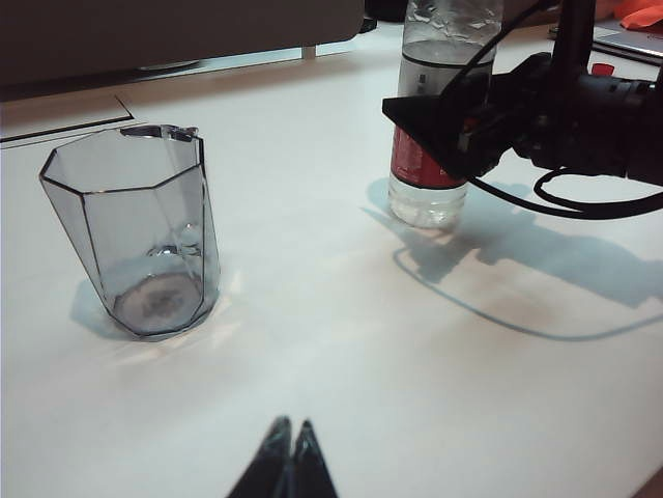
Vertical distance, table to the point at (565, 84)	5.0 in.
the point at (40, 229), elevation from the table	0.0 in.
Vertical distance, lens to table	8.4 in.
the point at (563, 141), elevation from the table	3.8 in.
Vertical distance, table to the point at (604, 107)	4.7 in.
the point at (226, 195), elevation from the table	0.0 in.
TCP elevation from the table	5.0 in.
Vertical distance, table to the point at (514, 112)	4.3 in.
